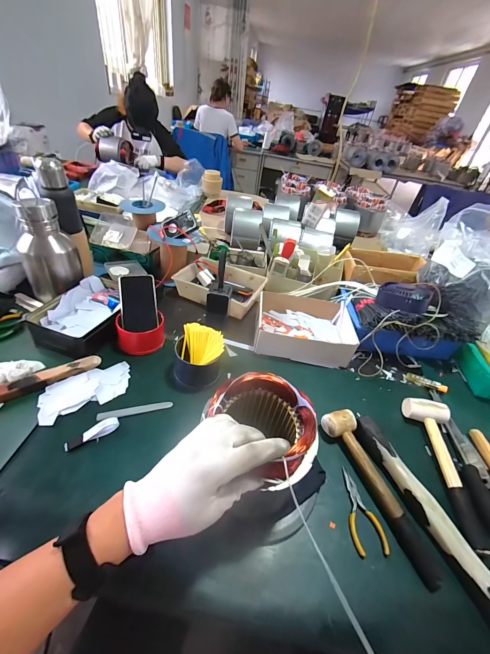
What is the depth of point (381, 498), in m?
0.44
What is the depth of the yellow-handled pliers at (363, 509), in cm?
43.8
